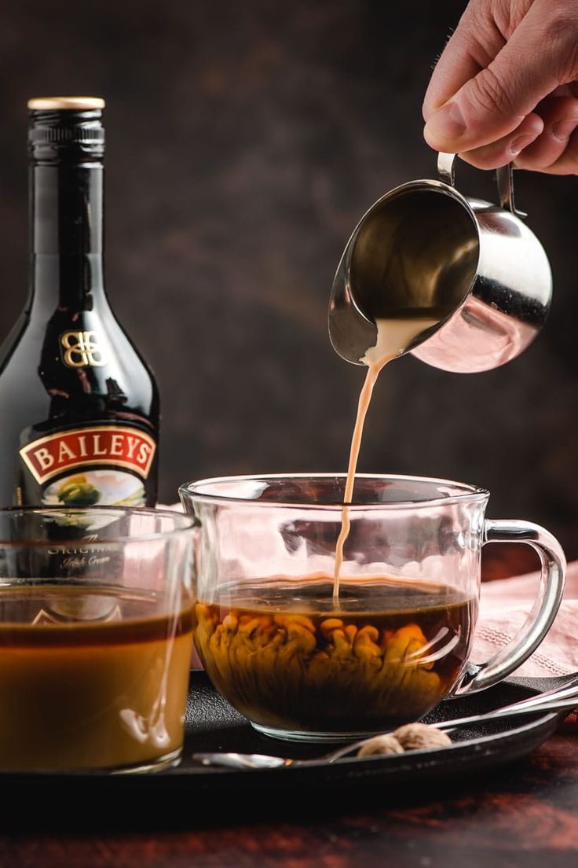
the dark coffee in cup distance from lens: 0.650 meters
depth of the stainless steel creamer pitcher: 0.781 meters
front-most of the glass coffee mug seen at (x=371, y=607), the bottle cap seen at (x=65, y=102): the glass coffee mug
depth to the clear glass cup handle seen at (x=539, y=608): 0.689 meters
the surface at (x=104, y=569) distance to camera: 0.626 meters
the surface at (x=6, y=516) camera range: 0.648 meters
the surface at (x=440, y=636) depth value: 0.661 meters
